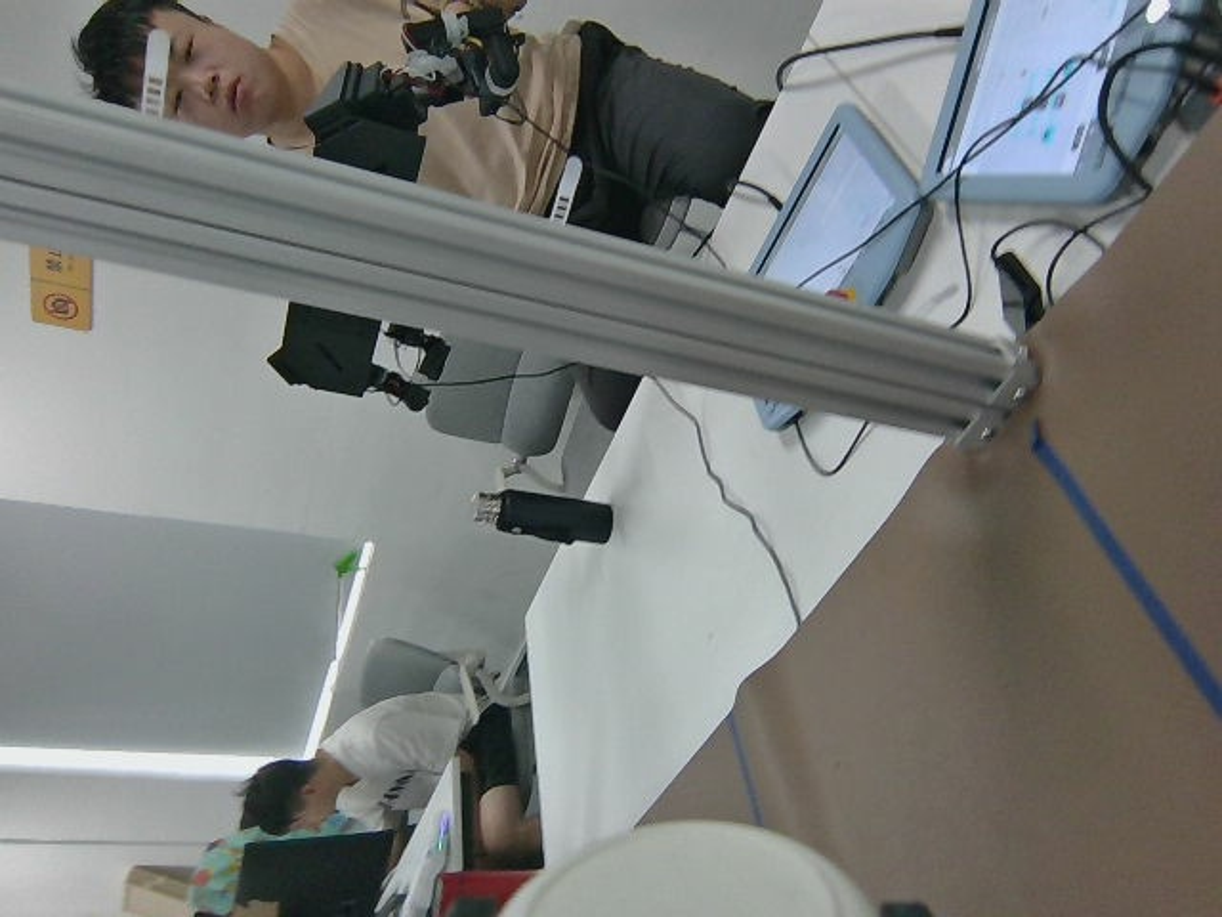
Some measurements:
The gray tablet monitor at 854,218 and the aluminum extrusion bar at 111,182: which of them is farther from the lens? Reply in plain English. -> The gray tablet monitor, it's more distant.
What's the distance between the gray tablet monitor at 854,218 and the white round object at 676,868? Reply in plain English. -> Estimated: 31.8 in.
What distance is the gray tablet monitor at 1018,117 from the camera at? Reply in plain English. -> The depth is 27.2 in.
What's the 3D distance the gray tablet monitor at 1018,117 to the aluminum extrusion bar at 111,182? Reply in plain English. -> approx 25.0 in
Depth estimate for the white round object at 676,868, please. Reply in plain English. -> About 7.2 in.
